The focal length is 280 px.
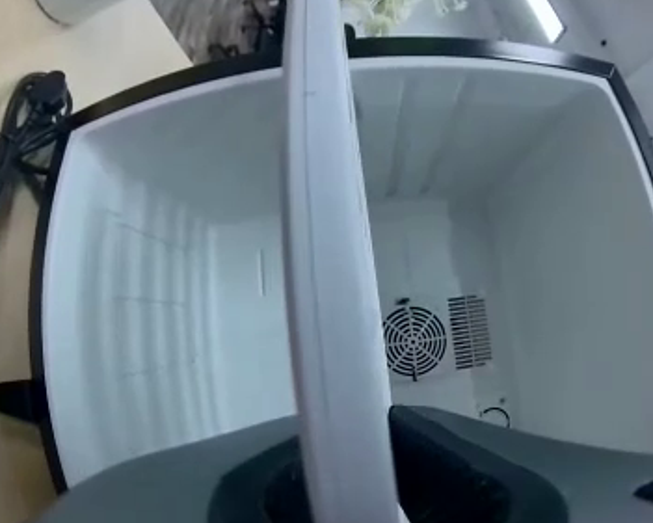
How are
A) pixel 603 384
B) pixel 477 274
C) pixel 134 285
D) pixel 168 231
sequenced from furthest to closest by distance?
pixel 477 274 > pixel 168 231 > pixel 134 285 > pixel 603 384

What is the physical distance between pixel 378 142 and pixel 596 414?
30.1 centimetres

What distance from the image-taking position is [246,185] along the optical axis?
262 millimetres

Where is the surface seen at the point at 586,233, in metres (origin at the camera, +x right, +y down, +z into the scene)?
(0.206, -0.025, 0.167)

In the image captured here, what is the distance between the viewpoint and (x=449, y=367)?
0.299 meters

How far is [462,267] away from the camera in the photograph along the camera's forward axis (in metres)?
0.318

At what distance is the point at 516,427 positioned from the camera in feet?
0.873

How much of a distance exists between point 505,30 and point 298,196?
14.526 ft

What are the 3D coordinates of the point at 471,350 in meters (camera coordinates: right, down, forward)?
(0.173, 0.109, 0.300)

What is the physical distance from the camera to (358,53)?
0.151m

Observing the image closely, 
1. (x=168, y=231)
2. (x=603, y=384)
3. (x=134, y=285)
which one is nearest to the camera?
(x=603, y=384)

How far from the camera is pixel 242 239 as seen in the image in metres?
0.352

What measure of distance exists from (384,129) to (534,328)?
0.829 ft

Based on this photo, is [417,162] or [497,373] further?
[497,373]

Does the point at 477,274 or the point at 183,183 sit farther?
the point at 477,274

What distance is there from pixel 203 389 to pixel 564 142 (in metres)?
0.444

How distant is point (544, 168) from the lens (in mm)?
205

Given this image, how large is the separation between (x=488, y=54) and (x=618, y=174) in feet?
0.411

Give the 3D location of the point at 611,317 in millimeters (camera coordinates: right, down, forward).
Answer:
(213, 42, 145)

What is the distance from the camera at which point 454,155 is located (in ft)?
0.776

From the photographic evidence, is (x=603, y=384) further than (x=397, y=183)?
No

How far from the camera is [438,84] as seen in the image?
0.157 metres

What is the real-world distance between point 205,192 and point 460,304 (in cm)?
30.6
